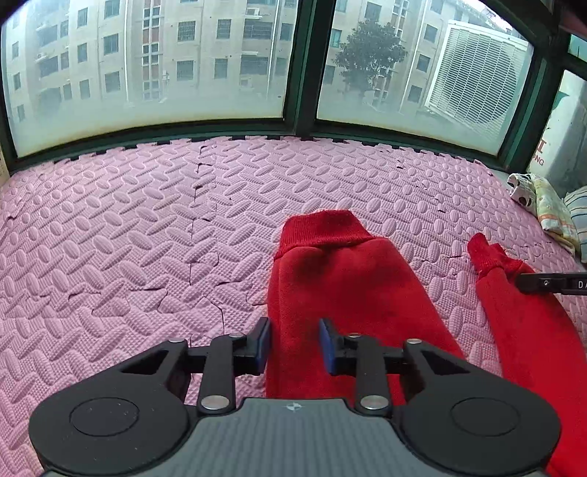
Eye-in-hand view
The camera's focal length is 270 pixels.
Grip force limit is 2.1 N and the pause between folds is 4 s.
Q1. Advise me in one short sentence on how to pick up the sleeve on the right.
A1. Pinch a fold of the cloth gently and lift slowly so it doesn't snag or stretch.

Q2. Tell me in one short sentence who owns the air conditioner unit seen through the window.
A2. The photo can't show who owns it.

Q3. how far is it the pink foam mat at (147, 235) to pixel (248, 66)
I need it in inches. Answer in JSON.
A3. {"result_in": 12.7}

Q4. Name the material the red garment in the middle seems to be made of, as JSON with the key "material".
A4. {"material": "fabric"}

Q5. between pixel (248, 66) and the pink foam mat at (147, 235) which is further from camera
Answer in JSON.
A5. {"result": "pixel (248, 66)"}

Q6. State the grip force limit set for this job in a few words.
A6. 2.1 N

